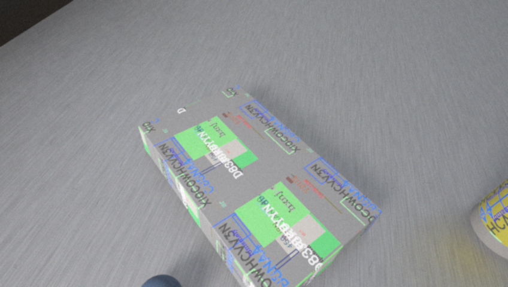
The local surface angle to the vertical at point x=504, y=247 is 1°.
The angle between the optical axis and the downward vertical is 42°.
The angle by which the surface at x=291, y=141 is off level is 0°.
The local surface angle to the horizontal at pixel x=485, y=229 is 89°.
